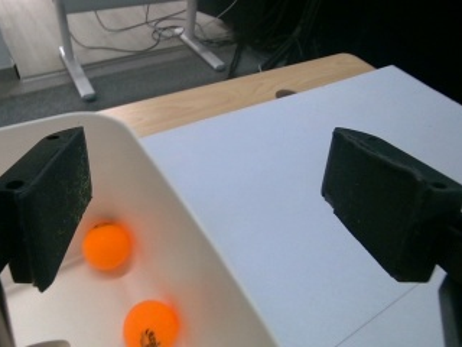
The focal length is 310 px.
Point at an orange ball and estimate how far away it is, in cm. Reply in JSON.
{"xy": [106, 246], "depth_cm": 26.7}
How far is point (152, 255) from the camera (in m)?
0.245
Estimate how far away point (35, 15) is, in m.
2.150
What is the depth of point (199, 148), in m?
0.405
